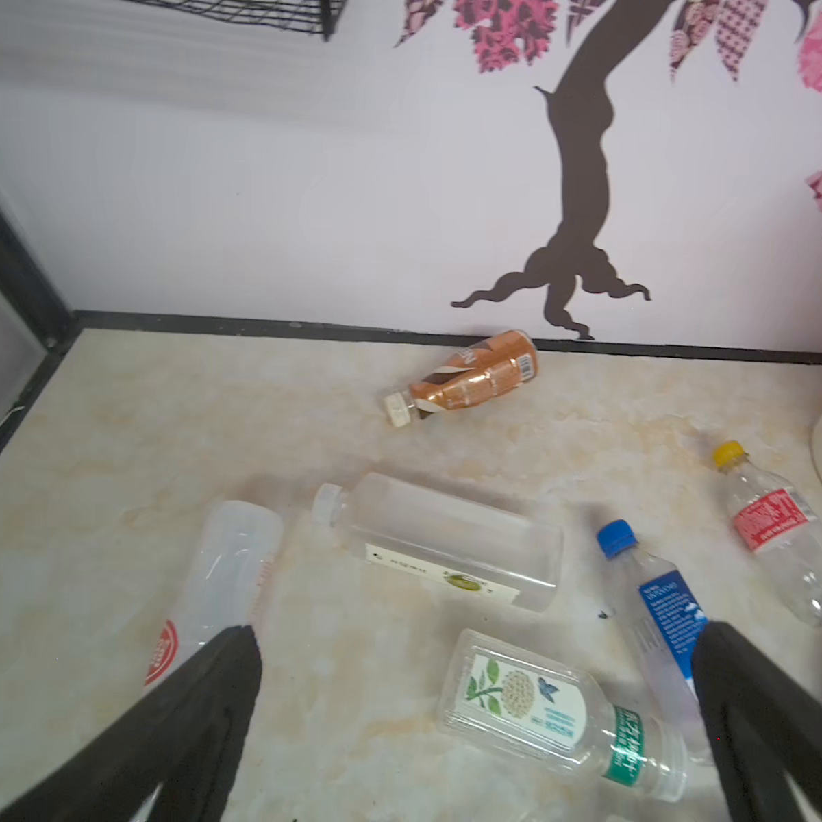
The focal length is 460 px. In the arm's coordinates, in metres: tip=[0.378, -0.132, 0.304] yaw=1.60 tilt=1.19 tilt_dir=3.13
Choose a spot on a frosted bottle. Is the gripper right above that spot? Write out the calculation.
Frosted bottle: pixel (452, 540)
Going straight down, the gripper lands at: (421, 776)
Error right in the image ≈ 0.015 m
Error up in the image ≈ 0.134 m
Image right, in the arm's axes = (cos(yaw), sin(yaw)) = (cos(1.60), sin(1.60)) = (-0.029, 1.000)
Image up, in the arm's axes = (-sin(yaw), cos(yaw)) = (-1.000, -0.029)
Move = error right × image right + error up × image up = 0.015 × (-0.029, 1.000) + 0.134 × (-1.000, -0.029) = (-0.134, 0.011) m
New position = tip + move = (0.378, -0.132) + (-0.134, 0.011) = (0.244, -0.121) m
Distance to move = √((-0.134)² + 0.011²) = 0.134 m
Lined up (within 0.02 m)? 0.134 ≥ 0.02, so no
